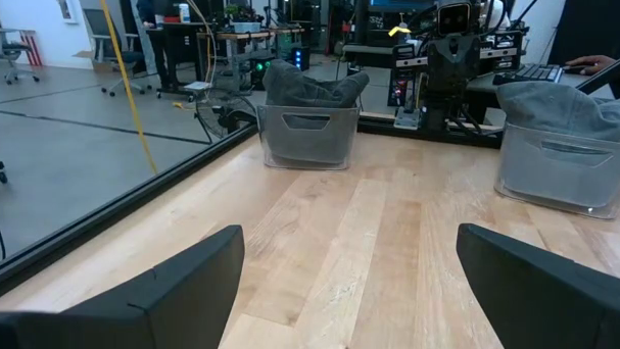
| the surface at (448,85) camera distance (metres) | 0.650 |
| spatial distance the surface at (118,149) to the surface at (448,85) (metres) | 3.036 |
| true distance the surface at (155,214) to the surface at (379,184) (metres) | 0.317 |
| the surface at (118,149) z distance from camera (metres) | 2.955 |
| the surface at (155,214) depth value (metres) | 0.420 |
